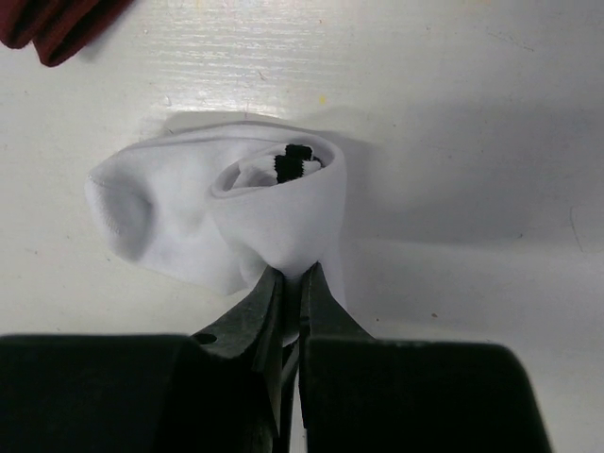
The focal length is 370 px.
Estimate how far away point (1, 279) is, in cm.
25.0
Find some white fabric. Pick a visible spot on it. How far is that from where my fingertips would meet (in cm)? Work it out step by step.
Where the fingertips would meet: at (296, 270), depth ≈ 14.9 cm
White fabric: at (171, 212), depth ≈ 17.0 cm
Ahead = object depth − fingertip depth = 17.0 − 14.9 = 2.1 cm
Right of the fingertips ≈ -5.8 cm
Down from the fingertips ≈ -2.4 cm
Distance = √(ahead² + right² + down²) = √(2.1² + (-5.8)² + (-2.4)²) = 6.6 cm
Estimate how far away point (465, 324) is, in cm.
17.9
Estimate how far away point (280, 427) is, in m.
0.096
